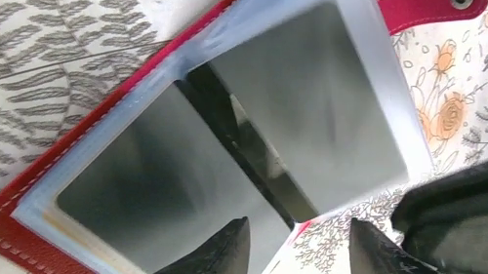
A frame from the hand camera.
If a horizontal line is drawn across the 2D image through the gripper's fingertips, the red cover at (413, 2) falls above it.
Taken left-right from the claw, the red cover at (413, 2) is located 4.8 cm right.
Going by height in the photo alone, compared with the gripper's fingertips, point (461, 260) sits lower.
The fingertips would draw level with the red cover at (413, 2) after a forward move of 9.3 cm.
